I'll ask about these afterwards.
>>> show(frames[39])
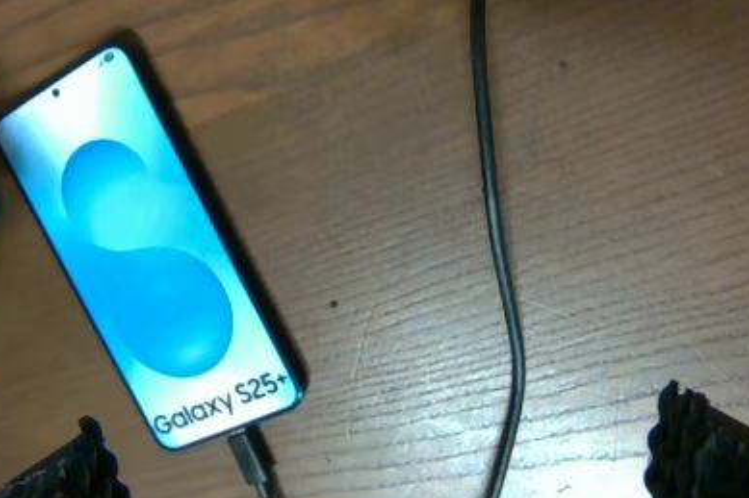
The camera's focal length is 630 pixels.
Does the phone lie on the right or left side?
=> left
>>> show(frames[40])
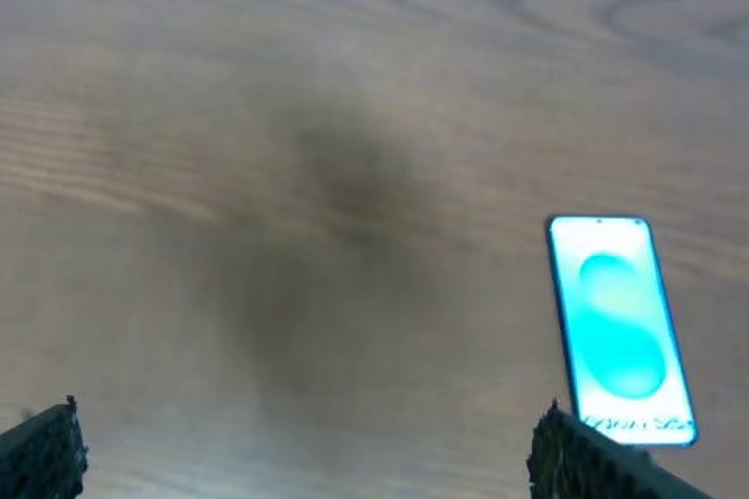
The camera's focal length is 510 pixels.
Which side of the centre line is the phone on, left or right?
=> right
